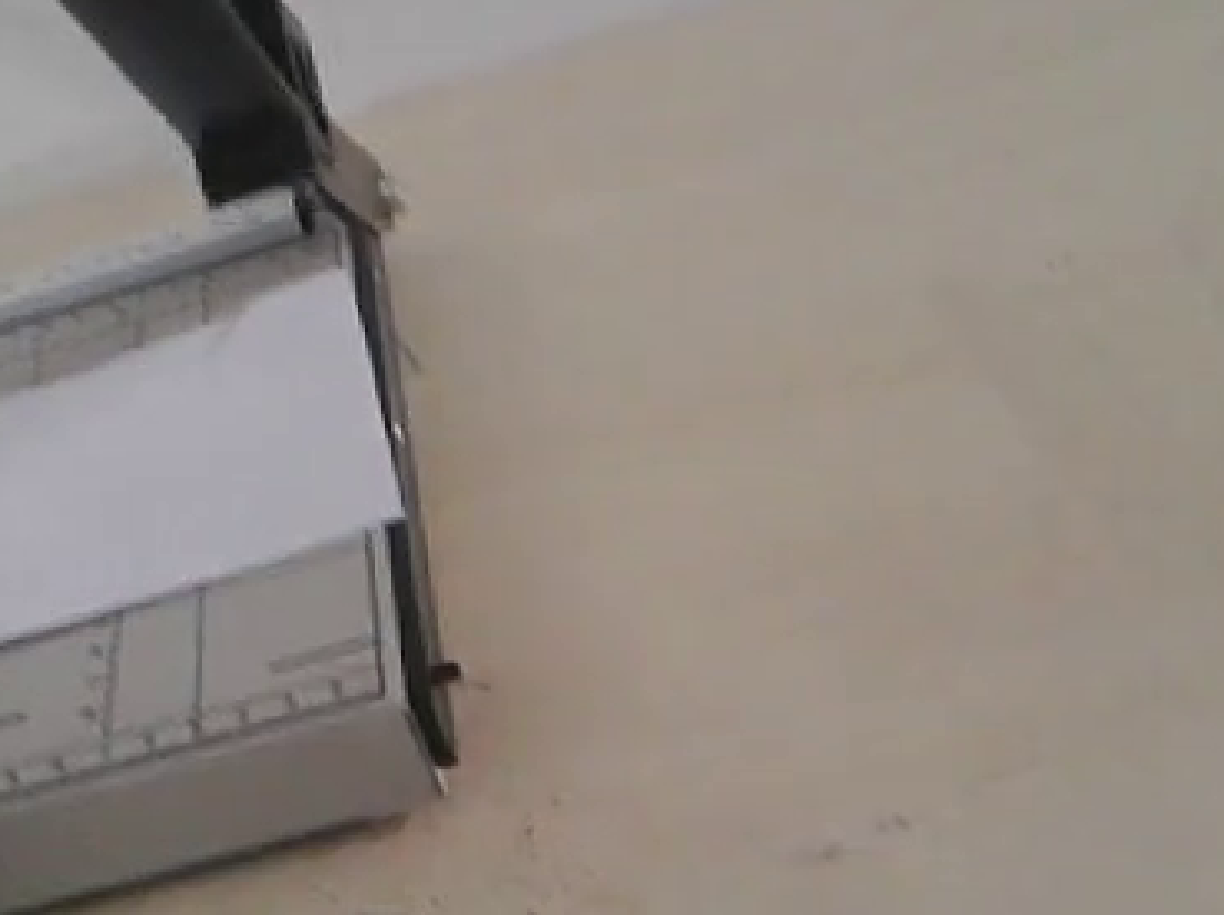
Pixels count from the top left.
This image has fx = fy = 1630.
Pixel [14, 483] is 4 cm above the tabletop.
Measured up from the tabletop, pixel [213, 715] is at 4 cm.
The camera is 26 cm above the tabletop.
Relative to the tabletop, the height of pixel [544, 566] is 0 cm.
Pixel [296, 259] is 4 cm above the tabletop.
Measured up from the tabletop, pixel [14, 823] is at 3 cm.
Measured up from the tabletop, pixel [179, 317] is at 4 cm.
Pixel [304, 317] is 4 cm above the tabletop.
